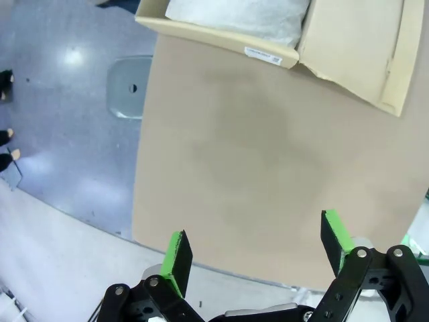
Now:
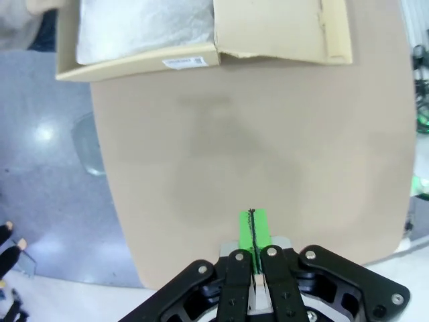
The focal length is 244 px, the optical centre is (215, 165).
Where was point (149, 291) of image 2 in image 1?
[119, 241]
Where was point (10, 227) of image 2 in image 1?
[10, 135]
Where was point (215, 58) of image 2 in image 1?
[292, 64]
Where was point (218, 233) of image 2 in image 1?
[221, 214]
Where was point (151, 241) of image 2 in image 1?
[157, 199]
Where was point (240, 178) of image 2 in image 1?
[262, 174]
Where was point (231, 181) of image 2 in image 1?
[253, 174]
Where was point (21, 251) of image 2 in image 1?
[12, 161]
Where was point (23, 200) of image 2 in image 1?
[33, 113]
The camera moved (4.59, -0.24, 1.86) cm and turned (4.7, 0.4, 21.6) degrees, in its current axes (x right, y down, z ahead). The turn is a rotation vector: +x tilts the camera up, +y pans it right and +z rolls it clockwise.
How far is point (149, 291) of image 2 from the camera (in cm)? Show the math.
Same point in image 1: (119, 241)
Lens distortion: too large to triangulate
Depth ≈ 162.0 cm
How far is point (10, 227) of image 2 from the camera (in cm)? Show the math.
Same point in image 1: (10, 135)
Lens distortion: too large to triangulate
Depth ≈ 157.8 cm
